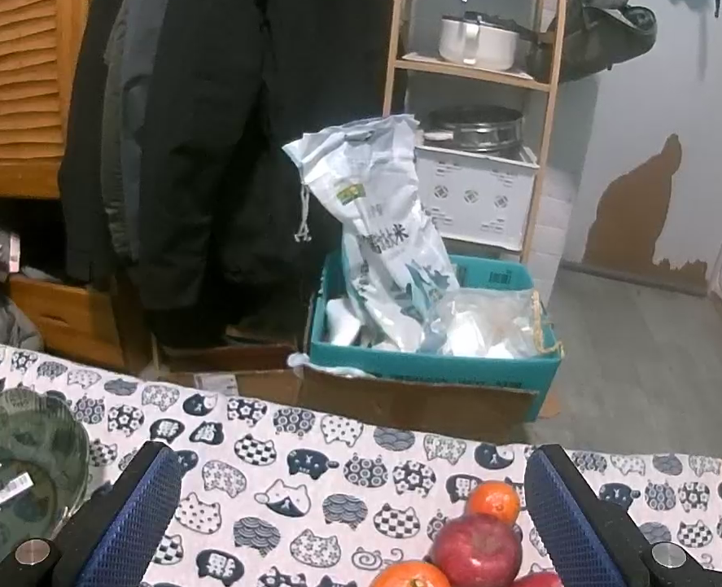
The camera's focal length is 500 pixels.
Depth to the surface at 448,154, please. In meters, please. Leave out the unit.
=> 0.824
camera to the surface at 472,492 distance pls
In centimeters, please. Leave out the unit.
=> 41.0
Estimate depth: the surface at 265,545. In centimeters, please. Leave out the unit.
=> 37.5
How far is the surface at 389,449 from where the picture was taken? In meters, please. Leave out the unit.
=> 0.465
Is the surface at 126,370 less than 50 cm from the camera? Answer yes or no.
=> no
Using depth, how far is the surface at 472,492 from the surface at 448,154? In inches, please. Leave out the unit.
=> 23.1
